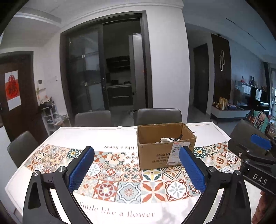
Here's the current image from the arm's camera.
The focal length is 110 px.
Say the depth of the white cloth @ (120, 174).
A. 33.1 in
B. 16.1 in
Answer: B.
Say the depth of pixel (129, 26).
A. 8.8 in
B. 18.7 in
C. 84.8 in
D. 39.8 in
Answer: C.
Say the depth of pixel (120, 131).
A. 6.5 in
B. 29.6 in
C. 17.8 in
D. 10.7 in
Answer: B.
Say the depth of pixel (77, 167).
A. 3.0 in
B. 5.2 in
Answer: A.
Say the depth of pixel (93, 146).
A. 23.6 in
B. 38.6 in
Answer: A.
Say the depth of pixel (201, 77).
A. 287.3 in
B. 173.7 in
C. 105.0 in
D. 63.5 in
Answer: C.
